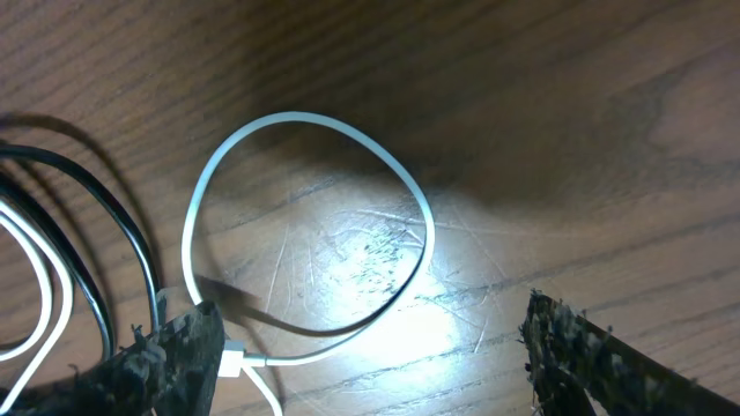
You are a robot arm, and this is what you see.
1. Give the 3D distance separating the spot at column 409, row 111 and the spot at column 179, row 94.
~76 millimeters
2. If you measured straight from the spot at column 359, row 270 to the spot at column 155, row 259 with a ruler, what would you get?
~77 millimeters
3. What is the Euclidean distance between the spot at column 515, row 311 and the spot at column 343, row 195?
~77 millimeters
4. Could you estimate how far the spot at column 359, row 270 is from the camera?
~138 millimeters
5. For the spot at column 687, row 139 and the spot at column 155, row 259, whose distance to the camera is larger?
The spot at column 155, row 259
